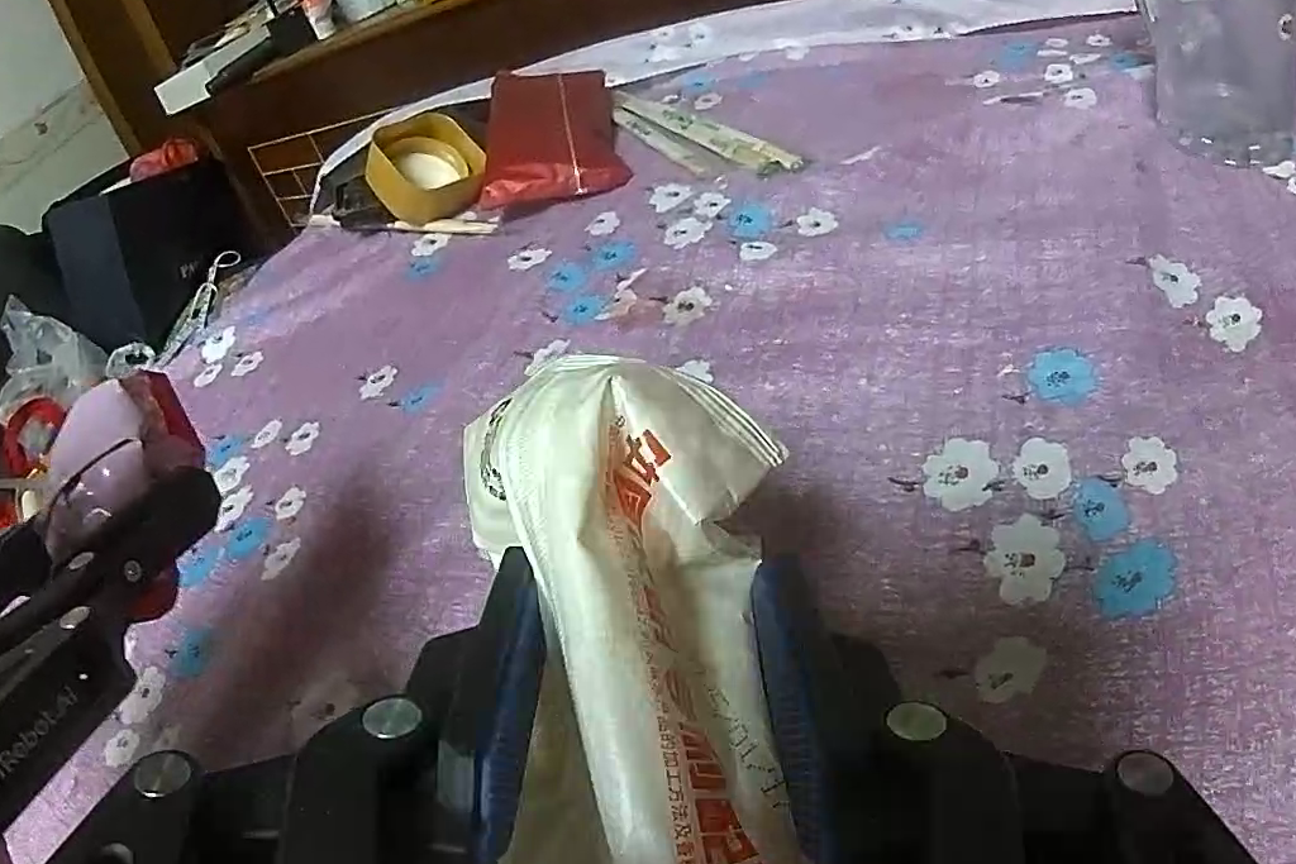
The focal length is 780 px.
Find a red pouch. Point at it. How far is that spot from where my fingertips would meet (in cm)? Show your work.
Where the fingertips would meet: pixel (651, 583), depth ≈ 12.9 cm
Red pouch: pixel (548, 125), depth ≈ 47.3 cm
Ahead = object depth - fingertip depth = 47.3 - 12.9 = 34.4 cm
Right of the fingertips ≈ -6.2 cm
Down from the fingertips ≈ -19.1 cm
Straight-line distance = sqrt(ahead^2 + right^2 + down^2) = sqrt(34.4^2 + (-6.2)^2 + (-19.1)^2) = 39.8 cm
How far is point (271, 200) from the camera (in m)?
1.197
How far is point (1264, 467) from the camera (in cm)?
17.4
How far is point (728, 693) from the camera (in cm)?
10.1
